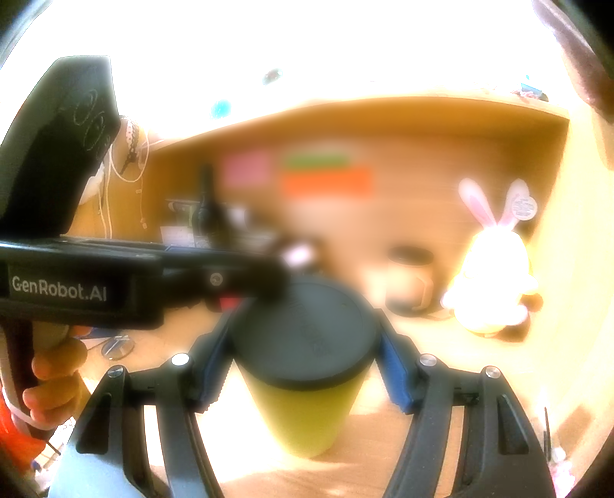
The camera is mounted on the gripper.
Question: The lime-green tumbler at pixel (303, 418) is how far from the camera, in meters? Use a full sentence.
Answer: From the look of it, the lime-green tumbler at pixel (303, 418) is 0.09m from the camera.

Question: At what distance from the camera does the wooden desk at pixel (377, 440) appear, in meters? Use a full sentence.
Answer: The distance between the lens and the wooden desk at pixel (377, 440) is 0.18m.

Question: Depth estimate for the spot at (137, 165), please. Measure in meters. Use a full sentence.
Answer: Measured from the camera, the spot at (137, 165) is 0.41m away.

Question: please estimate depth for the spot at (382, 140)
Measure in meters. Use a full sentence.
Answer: From the viewpoint of this photo, the spot at (382, 140) is 0.42m away.

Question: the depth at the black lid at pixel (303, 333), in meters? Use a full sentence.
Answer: The black lid at pixel (303, 333) lies at roughly 0.09m from the camera.

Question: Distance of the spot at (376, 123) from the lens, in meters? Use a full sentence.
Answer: The spot at (376, 123) appears at a camera distance of 0.33m.

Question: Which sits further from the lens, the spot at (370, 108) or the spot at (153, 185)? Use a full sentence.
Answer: In terms of distance to the camera, between the spot at (153, 185) and the spot at (370, 108) the larger belongs to the spot at (153, 185).

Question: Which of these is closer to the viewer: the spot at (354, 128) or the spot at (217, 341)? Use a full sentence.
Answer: Comparing the spot at (354, 128) with the spot at (217, 341), the nearer to the camera is the spot at (217, 341).

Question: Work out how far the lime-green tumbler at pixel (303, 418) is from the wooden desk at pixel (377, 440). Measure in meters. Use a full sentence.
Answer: The distance from the lime-green tumbler at pixel (303, 418) to the wooden desk at pixel (377, 440) is 0.16m.

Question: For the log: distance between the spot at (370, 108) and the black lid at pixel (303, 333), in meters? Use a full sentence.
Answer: The real-world distance between the spot at (370, 108) and the black lid at pixel (303, 333) is approximately 0.29m.

